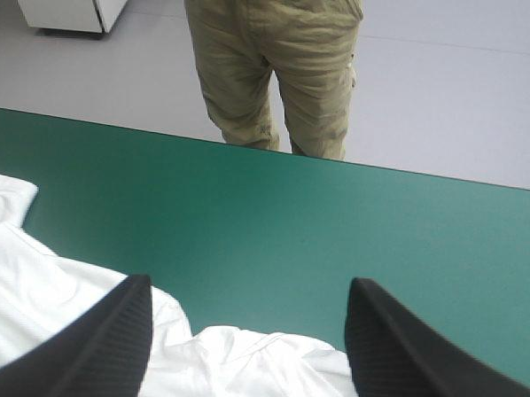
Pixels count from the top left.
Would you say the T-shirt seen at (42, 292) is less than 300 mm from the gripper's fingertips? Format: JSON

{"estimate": false}

